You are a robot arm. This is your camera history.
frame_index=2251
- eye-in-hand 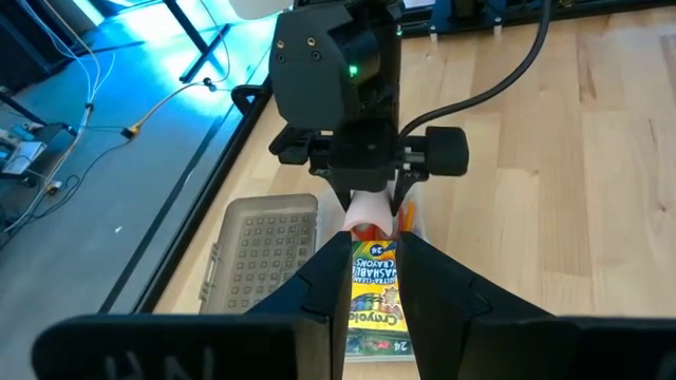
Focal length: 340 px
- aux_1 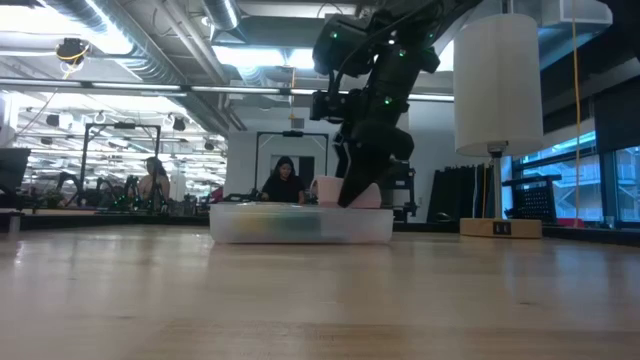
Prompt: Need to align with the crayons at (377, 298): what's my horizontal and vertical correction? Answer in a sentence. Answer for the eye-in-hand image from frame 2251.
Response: In the plane perpendicular to the gripper's axis, the tool must move to align with the crayons at (377, 298) by 2.5 cm right and 15.7 cm down.

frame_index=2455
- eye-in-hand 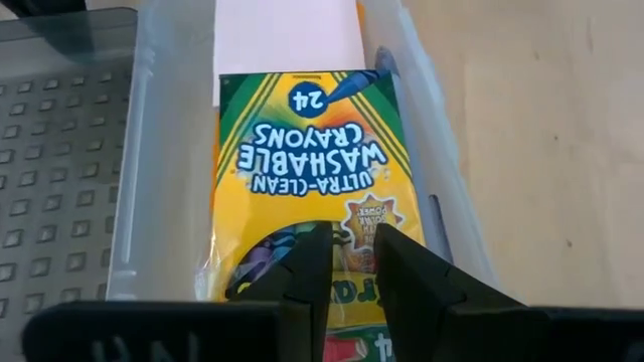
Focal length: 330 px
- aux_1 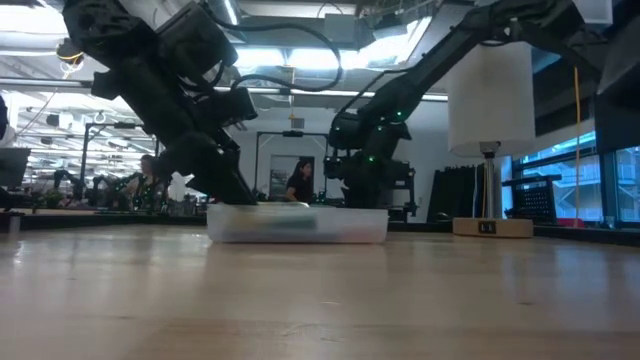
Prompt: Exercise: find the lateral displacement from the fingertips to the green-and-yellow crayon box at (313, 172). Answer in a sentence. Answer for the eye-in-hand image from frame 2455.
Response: Taken left-right from the claw, the green-and-yellow crayon box at (313, 172) is located 1.4 cm left.

